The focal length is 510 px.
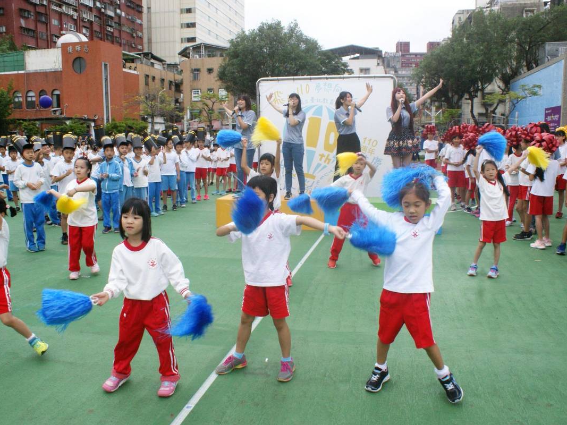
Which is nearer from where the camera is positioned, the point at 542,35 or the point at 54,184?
the point at 54,184

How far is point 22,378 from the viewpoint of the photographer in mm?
3813

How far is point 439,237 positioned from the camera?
28.4 feet

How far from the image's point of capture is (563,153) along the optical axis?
10065 mm

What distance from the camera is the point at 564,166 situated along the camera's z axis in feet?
31.6

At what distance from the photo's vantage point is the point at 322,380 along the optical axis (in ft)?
12.1

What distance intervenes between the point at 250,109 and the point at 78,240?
3.55 meters

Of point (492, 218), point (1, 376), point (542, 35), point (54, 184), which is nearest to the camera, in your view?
point (1, 376)

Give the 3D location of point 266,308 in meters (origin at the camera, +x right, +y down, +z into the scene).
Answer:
(-0.12, 0.69, 3.69)

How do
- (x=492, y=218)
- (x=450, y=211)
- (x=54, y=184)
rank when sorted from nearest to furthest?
(x=492, y=218), (x=54, y=184), (x=450, y=211)

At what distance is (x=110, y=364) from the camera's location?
4017 mm

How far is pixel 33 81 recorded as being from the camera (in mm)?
48079

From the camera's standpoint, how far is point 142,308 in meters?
3.48

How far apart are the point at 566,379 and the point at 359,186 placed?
3210 mm

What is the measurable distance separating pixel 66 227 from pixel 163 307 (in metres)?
5.88

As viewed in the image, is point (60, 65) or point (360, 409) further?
point (60, 65)

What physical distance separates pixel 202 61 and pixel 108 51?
61.2ft

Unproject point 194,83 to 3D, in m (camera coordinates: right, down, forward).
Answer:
(-11.06, -16.14, 63.93)

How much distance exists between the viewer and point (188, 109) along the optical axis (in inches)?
2074

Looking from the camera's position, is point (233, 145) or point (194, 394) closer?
point (194, 394)

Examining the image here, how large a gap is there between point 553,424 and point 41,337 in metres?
4.06

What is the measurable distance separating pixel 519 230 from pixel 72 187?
7.51 m

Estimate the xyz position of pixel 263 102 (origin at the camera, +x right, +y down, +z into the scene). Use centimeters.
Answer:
(-39, -221, 1023)
